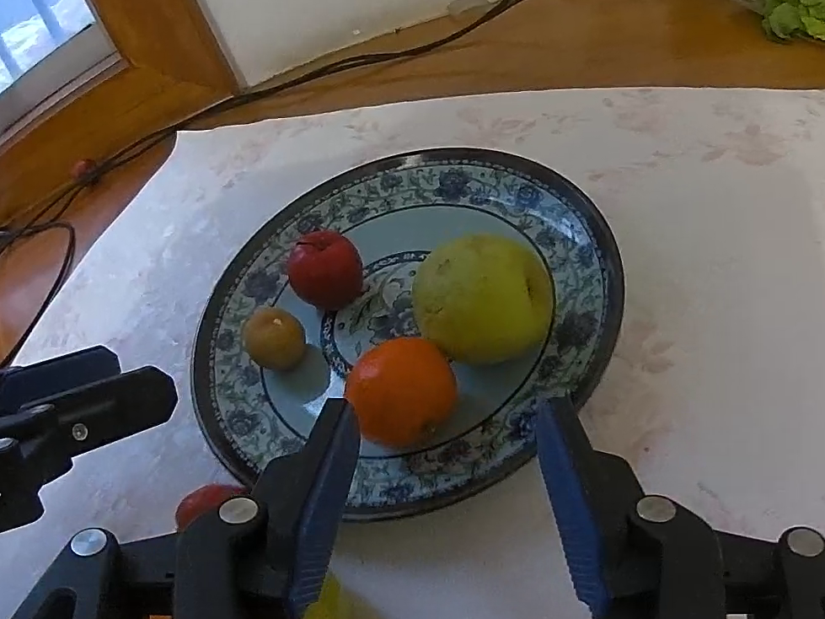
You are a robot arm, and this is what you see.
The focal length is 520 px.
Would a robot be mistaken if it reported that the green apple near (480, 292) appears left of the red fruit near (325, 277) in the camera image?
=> yes
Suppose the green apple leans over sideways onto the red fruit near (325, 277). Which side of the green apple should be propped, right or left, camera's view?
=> left
